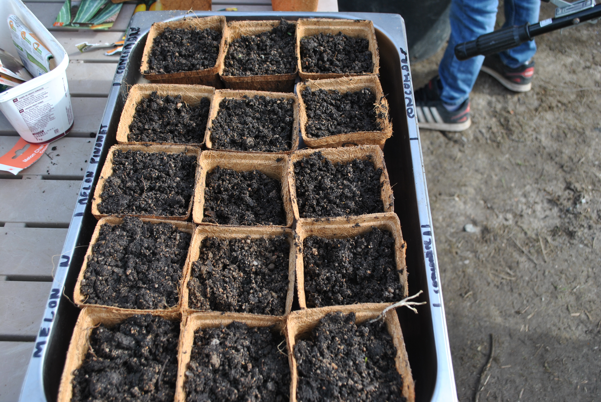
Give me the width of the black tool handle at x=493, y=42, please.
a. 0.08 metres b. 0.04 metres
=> b
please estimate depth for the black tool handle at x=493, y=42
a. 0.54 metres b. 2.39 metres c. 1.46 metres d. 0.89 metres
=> d
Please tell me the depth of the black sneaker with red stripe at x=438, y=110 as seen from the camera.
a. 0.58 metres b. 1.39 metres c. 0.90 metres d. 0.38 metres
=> b
